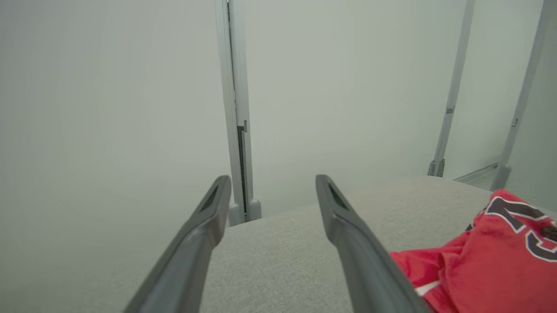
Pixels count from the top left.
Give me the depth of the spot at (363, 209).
0.409 m

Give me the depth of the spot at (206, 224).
0.074 m

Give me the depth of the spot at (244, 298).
0.230 m

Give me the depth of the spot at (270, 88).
0.624 m

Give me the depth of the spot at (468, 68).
0.913 m

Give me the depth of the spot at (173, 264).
0.060 m

